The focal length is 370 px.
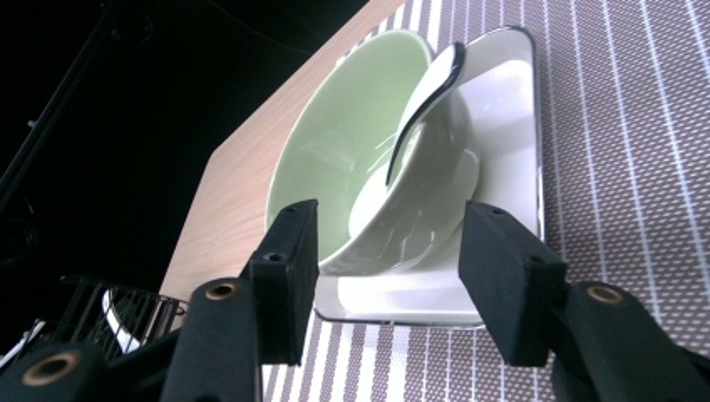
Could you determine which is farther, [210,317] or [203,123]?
[203,123]

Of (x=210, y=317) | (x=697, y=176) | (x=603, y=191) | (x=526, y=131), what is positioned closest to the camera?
(x=210, y=317)

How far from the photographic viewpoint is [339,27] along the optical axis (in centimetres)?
151.0

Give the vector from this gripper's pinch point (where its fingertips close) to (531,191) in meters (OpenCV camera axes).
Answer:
(0.068, -0.010, 0.045)

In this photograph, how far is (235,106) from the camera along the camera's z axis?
1520 mm

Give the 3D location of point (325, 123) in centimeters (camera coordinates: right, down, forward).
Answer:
(-1.7, -4.7, 22.0)

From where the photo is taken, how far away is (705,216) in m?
0.111

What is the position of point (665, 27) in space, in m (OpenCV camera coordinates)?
(0.122, -0.068, 0.142)

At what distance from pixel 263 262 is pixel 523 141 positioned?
14.4 cm

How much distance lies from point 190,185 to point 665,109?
4.654 feet

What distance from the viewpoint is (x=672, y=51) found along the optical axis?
0.450ft

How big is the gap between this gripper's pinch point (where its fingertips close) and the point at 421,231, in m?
0.039

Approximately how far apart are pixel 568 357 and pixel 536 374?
0.262 ft

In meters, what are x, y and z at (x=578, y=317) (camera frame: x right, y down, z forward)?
(0.038, 0.020, 0.061)

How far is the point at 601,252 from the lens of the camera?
129 millimetres

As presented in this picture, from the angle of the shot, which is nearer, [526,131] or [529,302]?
[529,302]

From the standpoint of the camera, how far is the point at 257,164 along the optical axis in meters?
0.503

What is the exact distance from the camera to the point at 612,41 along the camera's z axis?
0.158 m

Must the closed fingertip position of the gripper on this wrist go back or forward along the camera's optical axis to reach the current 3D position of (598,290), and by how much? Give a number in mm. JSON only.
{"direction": "back", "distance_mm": 47}

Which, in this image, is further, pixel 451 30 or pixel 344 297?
pixel 451 30

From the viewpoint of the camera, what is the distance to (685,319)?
10.6 centimetres

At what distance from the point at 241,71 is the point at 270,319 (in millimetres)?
1647

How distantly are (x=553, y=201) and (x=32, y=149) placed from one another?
1.333 meters

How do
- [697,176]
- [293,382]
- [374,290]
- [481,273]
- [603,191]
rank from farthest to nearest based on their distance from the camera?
[293,382] → [374,290] → [603,191] → [697,176] → [481,273]

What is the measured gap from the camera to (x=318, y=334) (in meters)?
0.242

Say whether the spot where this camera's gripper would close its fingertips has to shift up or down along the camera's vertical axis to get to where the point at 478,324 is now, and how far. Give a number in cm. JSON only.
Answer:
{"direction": "down", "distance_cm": 4.5}

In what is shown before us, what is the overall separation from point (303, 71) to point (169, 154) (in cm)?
101.6
